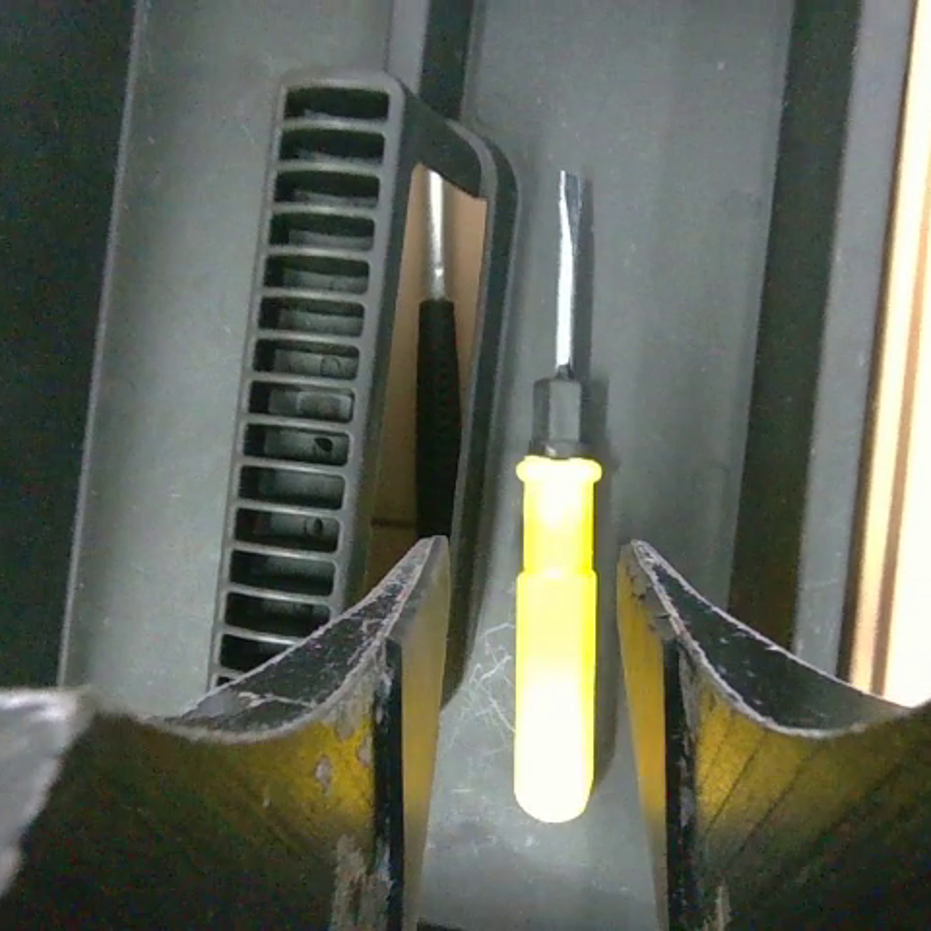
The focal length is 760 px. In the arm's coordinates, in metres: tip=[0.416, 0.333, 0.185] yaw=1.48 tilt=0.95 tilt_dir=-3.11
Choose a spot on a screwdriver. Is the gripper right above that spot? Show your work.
Screwdriver: at (557, 586)
Where the gripper would land: (547, 552)
Gap right in the picture ~ 0.003 m
Gap up in the picture ~ -0.008 m
Picture right, in the arm's axes = (cos(yaw), sin(yaw)) = (cos(1.48), sin(1.48)) = (0.091, 0.996)
Picture up, in the arm's axes = (-sin(yaw), cos(yaw)) = (-0.996, 0.091)
Move = gap right * picture right + gap up * picture up = 0.003 * (0.091, 0.996) + (-0.008) * (-0.996, 0.091) = (0.008, 0.002) m
Goal = tip + move = (0.416, 0.333) + (0.008, 0.002) = (0.424, 0.335) m
Distance to move = sqrt(0.008**2 + 0.002**2) = 0.008 m
Lined up (within 0.02 m)? 0.008 < 0.02, so yes
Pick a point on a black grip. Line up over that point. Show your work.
Black grip: at (437, 315)
Where the gripper would land: (547, 552)
Gap right in the picture ~ -0.022 m
Gap up in the picture ~ 0.051 m
Picture right, in the arm's axes = (cos(yaw), sin(yaw)) = (cos(1.48), sin(1.48)) = (0.091, 0.996)
Picture up, in the arm's axes = (-sin(yaw), cos(yaw)) = (-0.996, 0.091)
Move = gap right * picture right + gap up * picture up = -0.022 * (0.091, 0.996) + 0.051 * (-0.996, 0.091) = (-0.053, -0.017) m
Goal = tip + move = (0.416, 0.333) + (-0.053, -0.017) = (0.363, 0.316) m
Distance to move = sqrt((-0.053)**2 + (-0.017)**2) = 0.056 m
Lined up before the move (within 0.02 m)? 0.056 >= 0.02, so no
